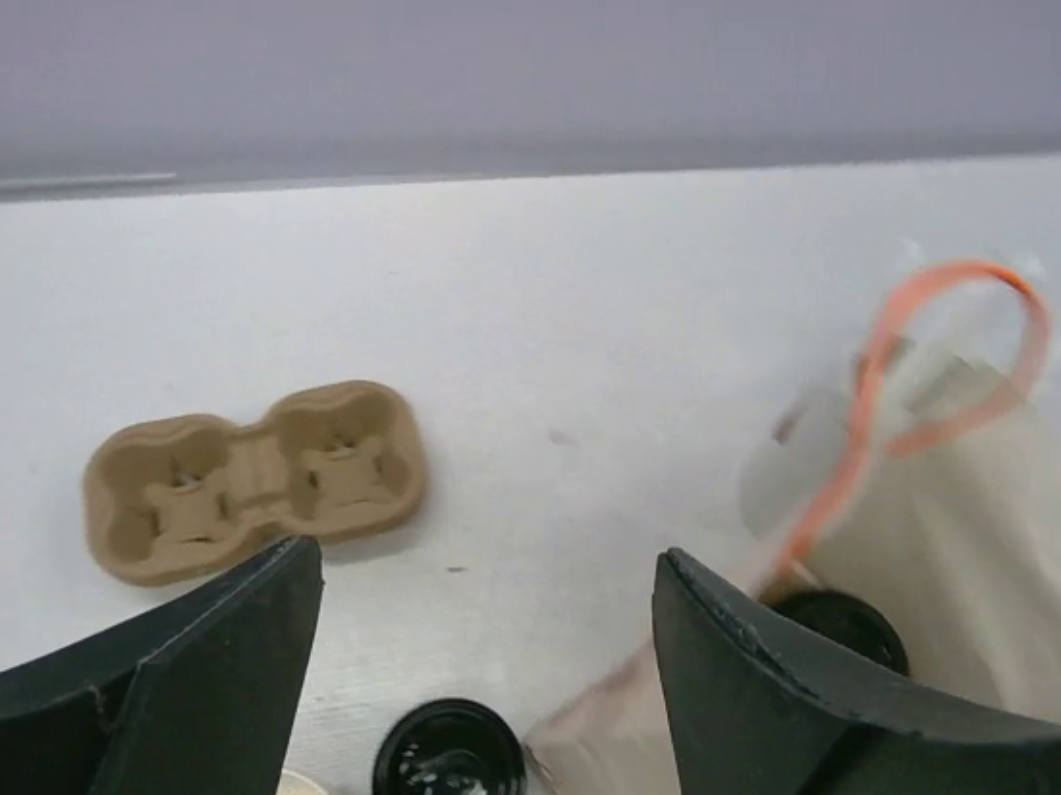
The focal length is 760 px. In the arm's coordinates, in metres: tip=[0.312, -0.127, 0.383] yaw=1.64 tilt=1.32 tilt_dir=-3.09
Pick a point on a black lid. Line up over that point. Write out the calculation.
Black lid: pixel (450, 767)
Spot straight below the gripper: (453, 732)
Error right in the picture ~ 0.000 m
Error up in the picture ~ -0.020 m
Picture right, in the arm's axes = (cos(yaw), sin(yaw)) = (cos(1.64), sin(1.64)) = (-0.069, 0.998)
Picture up, in the arm's axes = (-sin(yaw), cos(yaw)) = (-0.998, -0.069)
Move = error right * picture right + error up * picture up = 0.000 * (-0.069, 0.998) + (-0.020) * (-0.998, -0.069) = (0.020, 0.001) m
Goal = tip + move = (0.312, -0.127) + (0.020, 0.001) = (0.332, -0.126) m
Length of the move = sqrt(0.020**2 + 0.001**2) = 0.02002 m
Lined up already (within 0.02 m)? 0.02002 >= 0.02, so no
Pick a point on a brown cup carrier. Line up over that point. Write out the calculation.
Brown cup carrier: pixel (190, 493)
Spot straight below the gripper: (453, 732)
Error right in the picture ~ -0.187 m
Error up in the picture ~ 0.151 m
Picture right, in the arm's axes = (cos(yaw), sin(yaw)) = (cos(1.64), sin(1.64)) = (-0.069, 0.998)
Picture up, in the arm's axes = (-sin(yaw), cos(yaw)) = (-0.998, -0.069)
Move = error right * picture right + error up * picture up = -0.187 * (-0.069, 0.998) + 0.151 * (-0.998, -0.069) = (-0.138, -0.197) m
Goal = tip + move = (0.312, -0.127) + (-0.138, -0.197) = (0.174, -0.324) m
Length of the move = sqrt((-0.138)**2 + (-0.197)**2) = 0.241 m
Lined up already (within 0.02 m)? 0.241 >= 0.02, so no
